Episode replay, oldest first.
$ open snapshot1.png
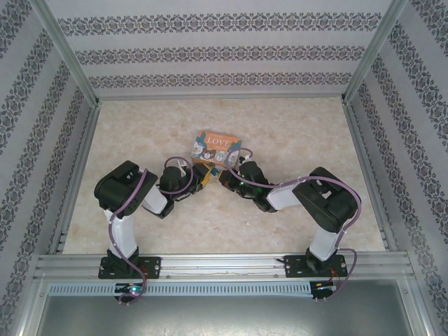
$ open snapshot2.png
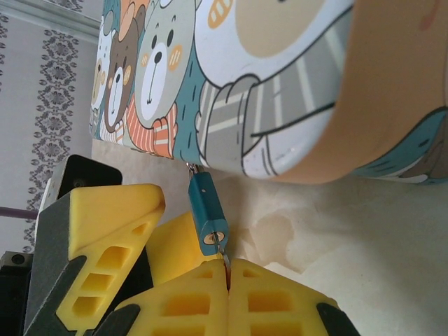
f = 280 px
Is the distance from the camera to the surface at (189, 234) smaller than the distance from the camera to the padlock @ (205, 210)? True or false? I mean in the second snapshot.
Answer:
False
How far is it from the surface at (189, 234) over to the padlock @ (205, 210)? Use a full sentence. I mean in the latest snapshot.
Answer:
Measured point to point, the surface at (189, 234) and the padlock @ (205, 210) are 4.6 cm apart.
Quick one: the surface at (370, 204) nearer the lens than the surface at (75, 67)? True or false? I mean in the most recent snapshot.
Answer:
True
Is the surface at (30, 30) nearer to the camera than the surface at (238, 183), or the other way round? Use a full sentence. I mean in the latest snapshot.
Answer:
Looking at the surface at (238, 183) and the surface at (30, 30), what sits nearer the lens is the surface at (238, 183).
